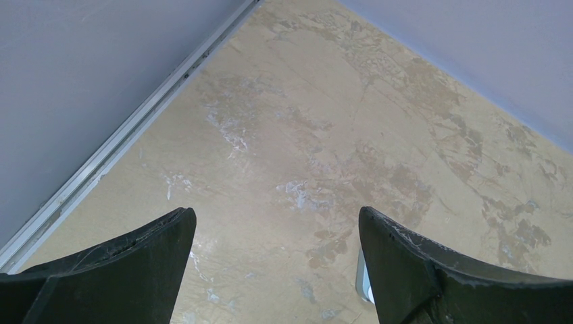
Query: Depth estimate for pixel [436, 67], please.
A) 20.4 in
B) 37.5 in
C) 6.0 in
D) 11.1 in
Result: A
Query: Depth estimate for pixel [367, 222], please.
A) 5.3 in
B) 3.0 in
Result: A
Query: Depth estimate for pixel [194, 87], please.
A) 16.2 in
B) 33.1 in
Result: A
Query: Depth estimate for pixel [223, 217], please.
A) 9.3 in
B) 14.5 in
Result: B
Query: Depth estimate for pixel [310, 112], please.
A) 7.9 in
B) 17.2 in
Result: B
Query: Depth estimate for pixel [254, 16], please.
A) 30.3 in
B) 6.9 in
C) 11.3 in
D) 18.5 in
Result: D
